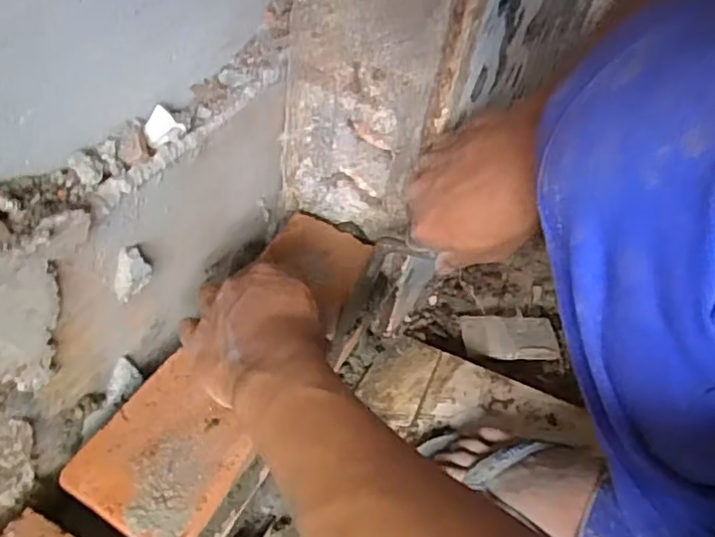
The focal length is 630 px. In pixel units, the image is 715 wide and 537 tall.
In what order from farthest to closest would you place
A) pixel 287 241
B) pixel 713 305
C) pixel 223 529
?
pixel 287 241 → pixel 223 529 → pixel 713 305

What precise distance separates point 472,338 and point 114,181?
0.46m

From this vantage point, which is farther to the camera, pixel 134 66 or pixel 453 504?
pixel 134 66

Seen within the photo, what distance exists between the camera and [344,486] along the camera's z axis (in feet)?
0.85

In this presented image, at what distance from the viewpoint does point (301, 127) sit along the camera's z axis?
539 millimetres

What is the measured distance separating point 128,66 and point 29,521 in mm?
283

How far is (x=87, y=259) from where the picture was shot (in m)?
0.37

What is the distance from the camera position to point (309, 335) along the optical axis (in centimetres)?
37.6

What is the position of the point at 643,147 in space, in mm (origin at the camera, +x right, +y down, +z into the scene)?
(98, -42, 222)

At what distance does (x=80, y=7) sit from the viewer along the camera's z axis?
326 millimetres

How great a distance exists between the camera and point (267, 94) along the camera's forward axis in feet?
1.62

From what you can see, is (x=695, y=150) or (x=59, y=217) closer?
(x=695, y=150)

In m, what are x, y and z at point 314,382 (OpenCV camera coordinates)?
(-0.023, 0.058, 0.327)

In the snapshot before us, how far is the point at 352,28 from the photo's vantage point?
45.9cm

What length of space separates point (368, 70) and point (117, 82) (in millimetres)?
186

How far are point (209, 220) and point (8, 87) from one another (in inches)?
8.07

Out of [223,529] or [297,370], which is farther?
[223,529]

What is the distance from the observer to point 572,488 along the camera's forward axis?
50.9cm

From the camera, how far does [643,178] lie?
0.23 m

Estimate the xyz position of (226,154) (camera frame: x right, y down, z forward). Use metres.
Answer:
(-0.101, -0.088, 0.476)

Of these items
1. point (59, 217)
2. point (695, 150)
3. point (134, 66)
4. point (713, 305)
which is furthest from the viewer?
point (134, 66)

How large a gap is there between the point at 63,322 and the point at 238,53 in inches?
9.37

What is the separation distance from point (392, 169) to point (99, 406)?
0.950ft
